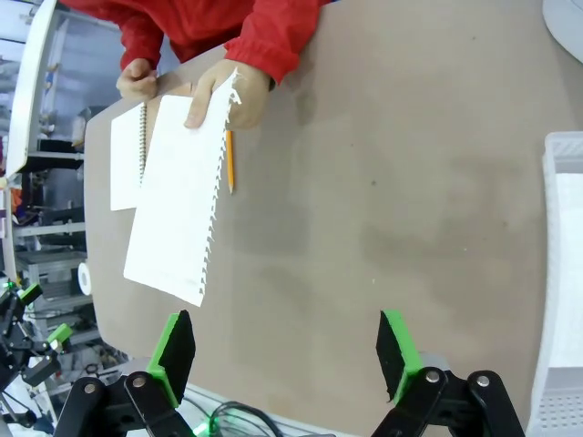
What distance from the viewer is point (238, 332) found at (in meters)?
0.493

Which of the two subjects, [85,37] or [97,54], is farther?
[85,37]

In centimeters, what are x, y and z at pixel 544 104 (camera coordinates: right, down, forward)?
(26.6, -12.9, 25.9)

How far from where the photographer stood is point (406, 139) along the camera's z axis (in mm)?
346

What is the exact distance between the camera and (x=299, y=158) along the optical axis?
41.8 centimetres

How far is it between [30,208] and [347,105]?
3538mm

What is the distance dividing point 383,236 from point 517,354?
0.213 metres

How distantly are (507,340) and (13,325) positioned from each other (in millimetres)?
639

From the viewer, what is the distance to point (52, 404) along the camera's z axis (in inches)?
65.86

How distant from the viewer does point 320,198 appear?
407 mm

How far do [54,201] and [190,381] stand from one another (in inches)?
138.23

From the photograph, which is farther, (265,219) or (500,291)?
(265,219)

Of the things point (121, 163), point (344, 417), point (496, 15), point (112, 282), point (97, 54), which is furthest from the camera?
point (97, 54)

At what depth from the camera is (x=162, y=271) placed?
11.71 inches

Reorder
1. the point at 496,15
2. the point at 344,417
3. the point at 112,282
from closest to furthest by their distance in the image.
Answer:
the point at 496,15 → the point at 344,417 → the point at 112,282

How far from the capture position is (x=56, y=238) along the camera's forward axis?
88.84 inches

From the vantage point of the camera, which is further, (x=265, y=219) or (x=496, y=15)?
(x=265, y=219)

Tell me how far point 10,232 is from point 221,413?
1715 millimetres

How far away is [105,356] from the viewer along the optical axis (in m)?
2.412

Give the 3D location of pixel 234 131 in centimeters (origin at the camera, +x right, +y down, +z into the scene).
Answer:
(-8.5, -14.2, 47.6)

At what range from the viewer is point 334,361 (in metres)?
0.409

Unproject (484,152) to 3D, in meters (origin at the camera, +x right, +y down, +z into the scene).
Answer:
(0.202, -0.078, 0.302)

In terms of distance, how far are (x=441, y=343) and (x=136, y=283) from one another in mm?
582
